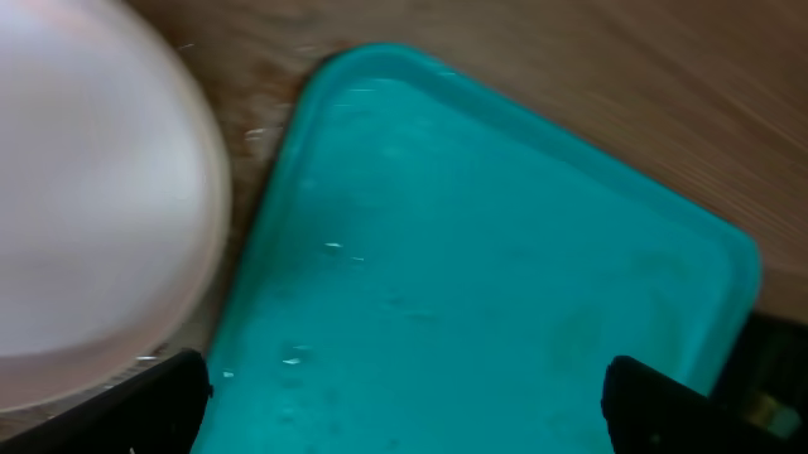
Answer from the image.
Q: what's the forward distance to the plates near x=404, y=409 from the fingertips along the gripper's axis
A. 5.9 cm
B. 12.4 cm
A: B
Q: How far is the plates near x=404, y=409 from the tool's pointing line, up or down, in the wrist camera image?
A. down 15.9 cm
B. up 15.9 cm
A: A
